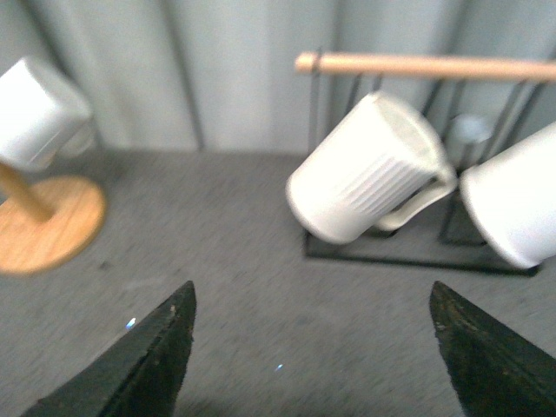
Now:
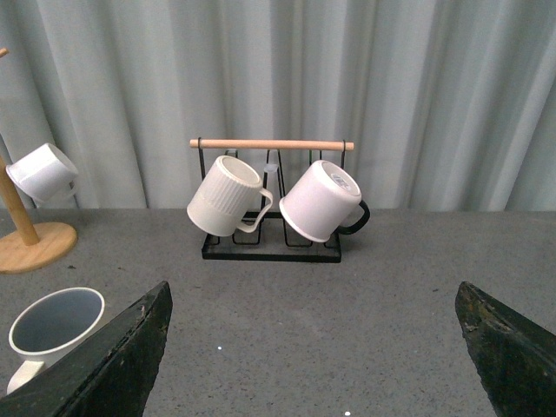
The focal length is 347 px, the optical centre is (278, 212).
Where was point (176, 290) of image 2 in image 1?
[274, 322]
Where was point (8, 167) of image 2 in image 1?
out of view
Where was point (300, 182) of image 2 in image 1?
[530, 161]
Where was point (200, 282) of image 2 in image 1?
[310, 311]
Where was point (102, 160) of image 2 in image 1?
[127, 77]
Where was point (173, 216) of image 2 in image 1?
[243, 168]
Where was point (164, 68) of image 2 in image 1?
out of view
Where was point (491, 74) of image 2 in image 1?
out of view
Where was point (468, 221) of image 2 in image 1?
out of view
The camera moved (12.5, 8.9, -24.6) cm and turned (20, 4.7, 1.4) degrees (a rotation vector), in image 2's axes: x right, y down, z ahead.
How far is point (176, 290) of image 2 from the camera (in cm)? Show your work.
Same point in image 1: (274, 322)
Lens distortion: small
Without the rotation = (274, 322) rotated by (-20, -4.7, -1.4) degrees = (246, 481)
Parallax in y = 481 − 290 = 191 px
Pixels from centre = 481 − 212 = 269 px
Depth = (focal length × move down − pixels from centre × move ahead) / parallax = (347 × 8.9 − 269 × (-24.6)) / 191 = (3088.3 − (-6617.4)) / 191 = 9705.7 / 191 = 50.8 cm
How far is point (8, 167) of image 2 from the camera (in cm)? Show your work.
Same point in image 1: out of view, so can't triangulate
Estimated depth ≈ 51.7 cm
